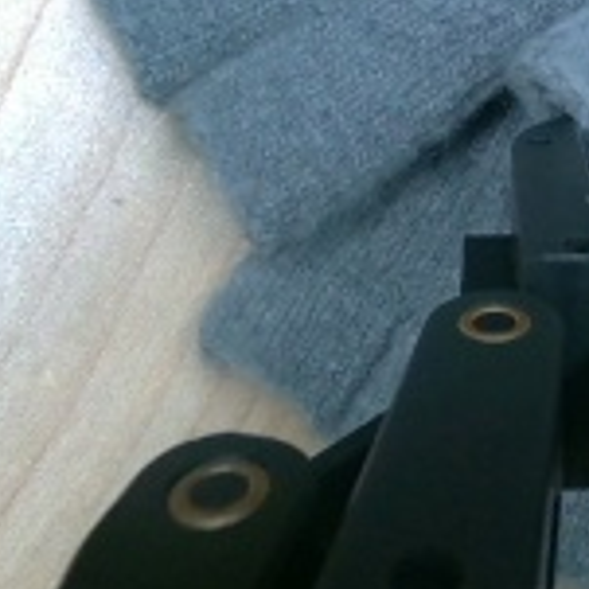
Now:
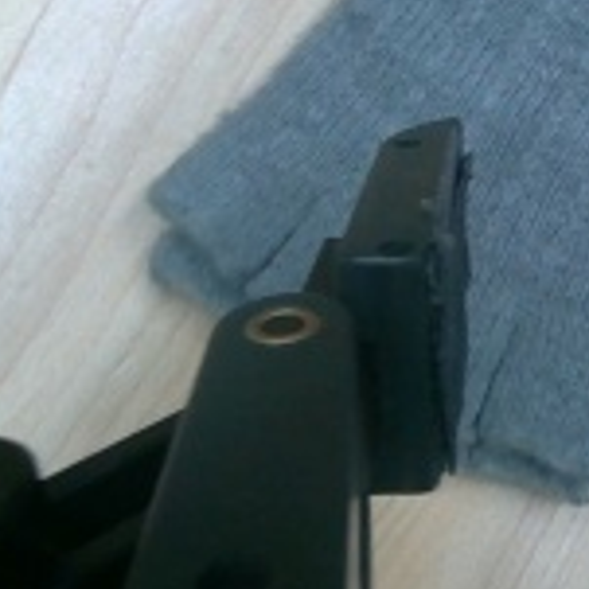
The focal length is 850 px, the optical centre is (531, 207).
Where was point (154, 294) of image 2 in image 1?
[207, 380]
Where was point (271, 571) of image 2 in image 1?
on the gripper
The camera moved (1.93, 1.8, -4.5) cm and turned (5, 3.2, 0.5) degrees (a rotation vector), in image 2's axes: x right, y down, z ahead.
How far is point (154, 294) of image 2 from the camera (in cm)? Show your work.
Same point in image 1: (207, 380)
Lens distortion: small
With the camera's turn undone = (207, 380) rotated by (-5, -3.2, -0.5) degrees = (145, 467)
Parallax in y = 467 - 294 = 173 px
Pixels from centre = 467 - 207 = 260 px
Depth = (focal length × move down - pixels from centre × move ahead) / parallax = (850 × 1.8 - 260 × (-4.5)) / 173 = (1530 - (-1170)) / 173 = 2700 / 173 = 15.6 cm
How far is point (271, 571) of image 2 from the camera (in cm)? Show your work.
Same point in image 1: it moves with the camera, so can't triangulate
Depth ≈ 5.0 cm
